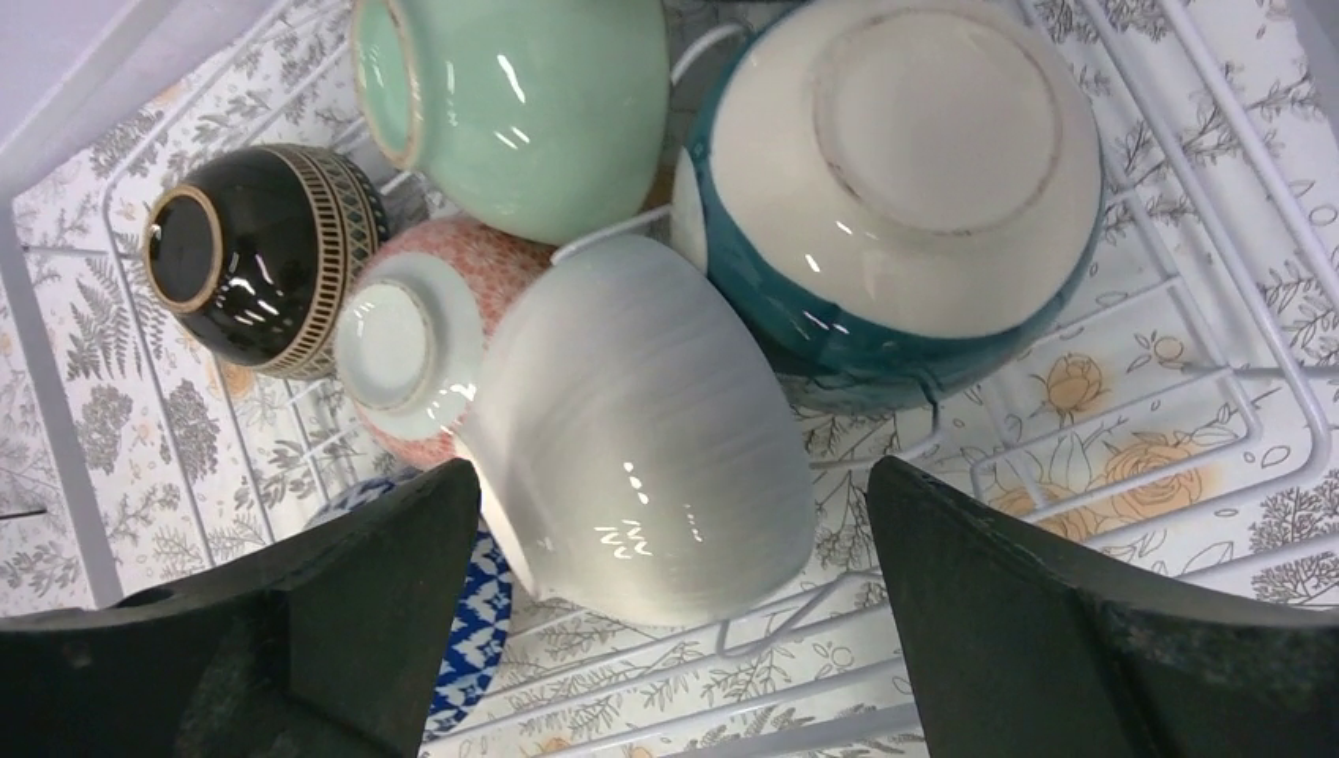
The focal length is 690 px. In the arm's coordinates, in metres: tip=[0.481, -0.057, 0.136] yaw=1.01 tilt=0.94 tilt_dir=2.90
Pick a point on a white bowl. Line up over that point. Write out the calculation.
White bowl: pixel (648, 442)
Where the gripper would land: (685, 466)
Gap right in the image ≈ -0.008 m
Gap up in the image ≈ 0.005 m
Image right, in the arm's axes = (cos(yaw), sin(yaw)) = (cos(1.01), sin(1.01)) = (0.532, 0.847)
Image up, in the arm's axes = (-sin(yaw), cos(yaw)) = (-0.847, 0.532)
Move = gap right × image right + gap up × image up = -0.008 × (0.532, 0.847) + 0.005 × (-0.847, 0.532) = (-0.008, -0.004) m
Target = tip + move = (0.481, -0.057) + (-0.008, -0.004) = (0.473, -0.061) m
Length of the move = √((-0.008)² + (-0.004)²) = 0.009 m
Lined up before moving (within 0.02 m)? 0.009 < 0.02, so yes
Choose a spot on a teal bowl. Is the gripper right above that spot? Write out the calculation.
Teal bowl: pixel (900, 174)
Where the gripper would land: (685, 466)
Gap right in the image ≈ 0.047 m
Gap up in the image ≈ 0.063 m
Image right, in the arm's axes = (cos(yaw), sin(yaw)) = (cos(1.01), sin(1.01)) = (0.532, 0.847)
Image up, in the arm's axes = (-sin(yaw), cos(yaw)) = (-0.847, 0.532)
Move = gap right × image right + gap up × image up = 0.047 × (0.532, 0.847) + 0.063 × (-0.847, 0.532) = (-0.028, 0.073) m
Target = tip + move = (0.481, -0.057) + (-0.028, 0.073) = (0.453, 0.016) m
Length of the move = √((-0.028)² + 0.073²) = 0.078 m
Lined up (within 0.02 m)? 0.078 ≥ 0.02, so no
